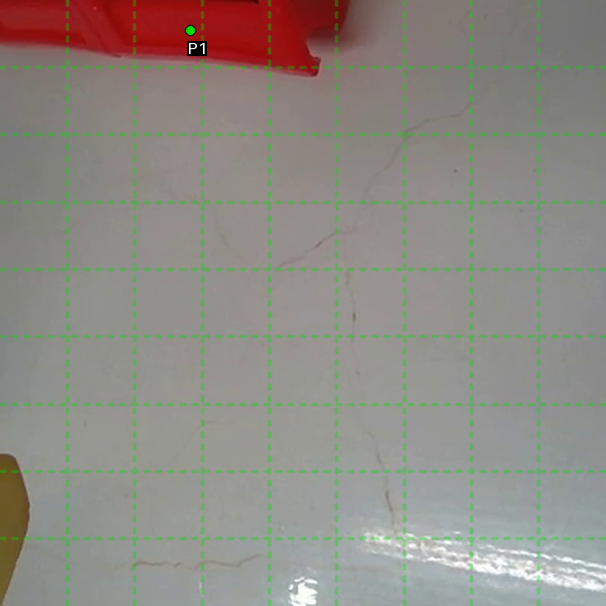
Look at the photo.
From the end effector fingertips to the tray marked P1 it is 22 centimetres.
